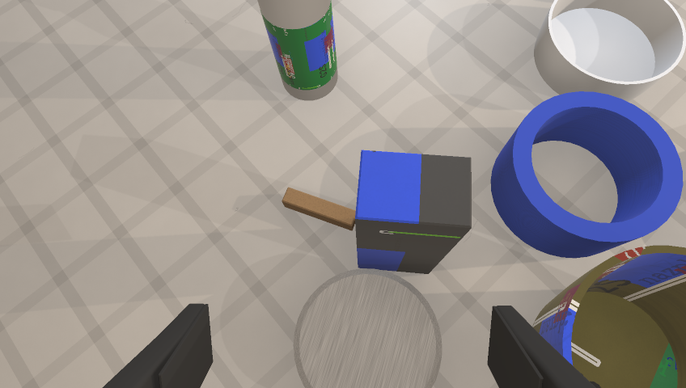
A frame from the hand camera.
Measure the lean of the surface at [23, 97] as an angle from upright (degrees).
90
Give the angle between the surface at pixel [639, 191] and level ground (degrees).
90
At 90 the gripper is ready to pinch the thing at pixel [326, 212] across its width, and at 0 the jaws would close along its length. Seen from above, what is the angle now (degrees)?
20
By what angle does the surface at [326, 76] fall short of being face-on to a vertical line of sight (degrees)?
90
